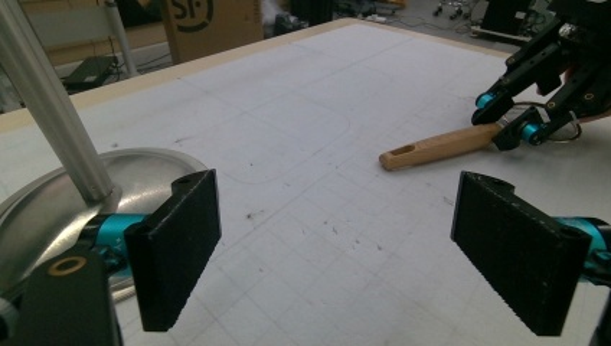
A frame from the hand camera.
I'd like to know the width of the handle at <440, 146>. 22 mm
